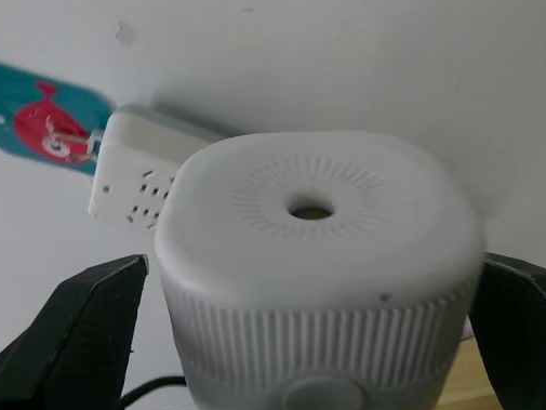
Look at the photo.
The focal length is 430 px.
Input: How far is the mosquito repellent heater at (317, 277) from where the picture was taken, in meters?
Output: 0.06 m
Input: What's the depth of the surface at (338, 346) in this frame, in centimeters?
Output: 6 cm
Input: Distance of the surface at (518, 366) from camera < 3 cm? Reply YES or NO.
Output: NO
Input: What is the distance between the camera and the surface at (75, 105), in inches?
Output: 9 in
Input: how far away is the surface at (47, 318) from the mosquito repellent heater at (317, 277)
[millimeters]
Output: 43 mm
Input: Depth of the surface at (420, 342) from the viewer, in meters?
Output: 0.07 m
